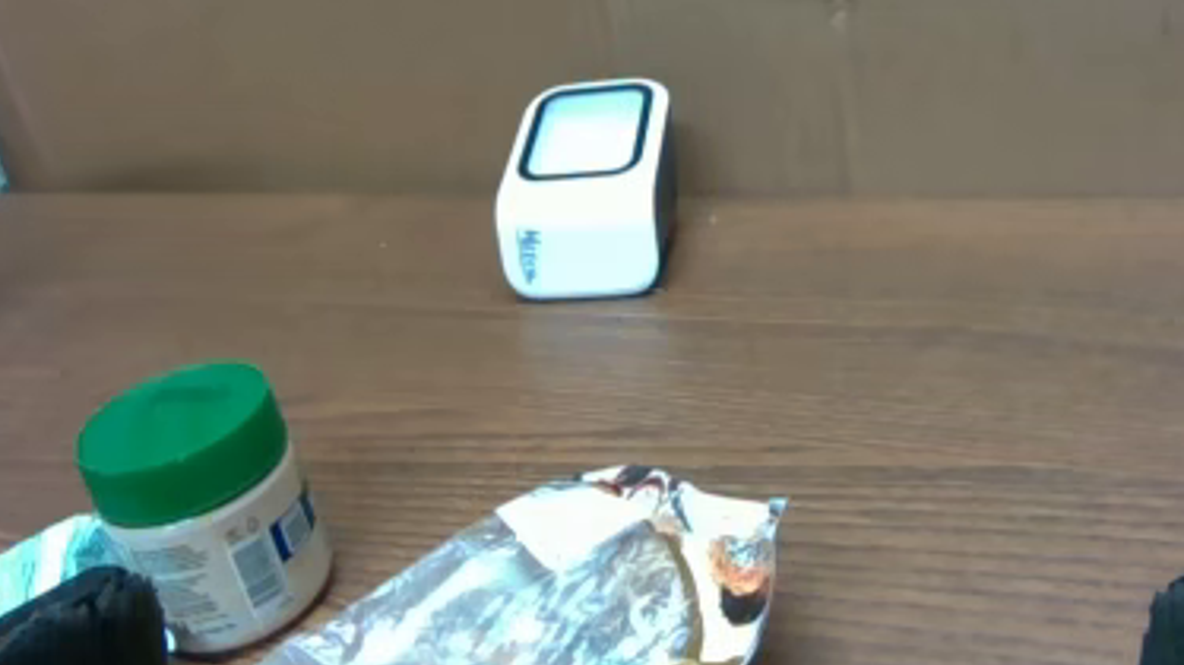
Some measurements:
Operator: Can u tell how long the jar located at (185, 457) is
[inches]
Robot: 3.9 in
